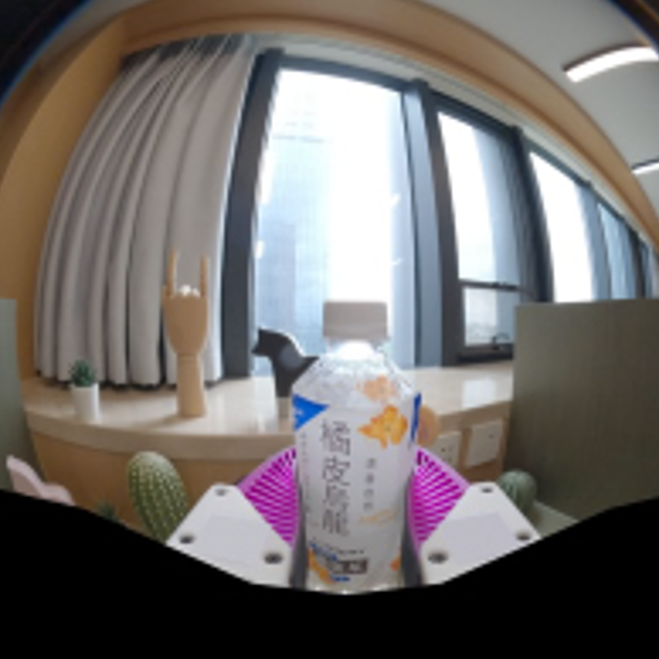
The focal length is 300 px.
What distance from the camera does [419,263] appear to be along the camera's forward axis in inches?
45.73

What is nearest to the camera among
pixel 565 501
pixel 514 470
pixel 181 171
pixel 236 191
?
pixel 565 501

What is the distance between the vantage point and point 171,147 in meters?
0.625

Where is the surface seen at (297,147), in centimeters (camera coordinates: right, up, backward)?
(-13.8, 71.9, -101.7)

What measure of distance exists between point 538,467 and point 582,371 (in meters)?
0.210

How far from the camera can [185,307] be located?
0.454 meters

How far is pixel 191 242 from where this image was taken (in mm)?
678

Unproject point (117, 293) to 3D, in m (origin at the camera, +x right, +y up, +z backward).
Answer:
(-0.505, 0.081, -0.564)

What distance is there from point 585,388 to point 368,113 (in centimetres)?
138.6

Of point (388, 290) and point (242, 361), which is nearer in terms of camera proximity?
point (242, 361)

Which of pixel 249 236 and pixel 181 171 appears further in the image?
pixel 249 236

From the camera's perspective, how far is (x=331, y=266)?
3.512ft

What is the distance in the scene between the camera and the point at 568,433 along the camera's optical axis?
36.0 cm

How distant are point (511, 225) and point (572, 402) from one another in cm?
126.7

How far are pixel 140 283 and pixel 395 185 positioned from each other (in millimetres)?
1062

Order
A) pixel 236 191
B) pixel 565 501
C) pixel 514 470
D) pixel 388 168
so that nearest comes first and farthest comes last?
pixel 565 501
pixel 514 470
pixel 236 191
pixel 388 168

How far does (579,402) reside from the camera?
34.7 centimetres

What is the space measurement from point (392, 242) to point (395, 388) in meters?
1.142

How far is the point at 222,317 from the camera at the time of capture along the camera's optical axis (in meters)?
0.841

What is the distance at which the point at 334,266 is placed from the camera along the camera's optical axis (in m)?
1.075

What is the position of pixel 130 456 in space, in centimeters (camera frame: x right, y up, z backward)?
(-31.0, -19.6, -34.6)

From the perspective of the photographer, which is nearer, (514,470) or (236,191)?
(514,470)

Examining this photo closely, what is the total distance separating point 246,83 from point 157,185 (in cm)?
53.3
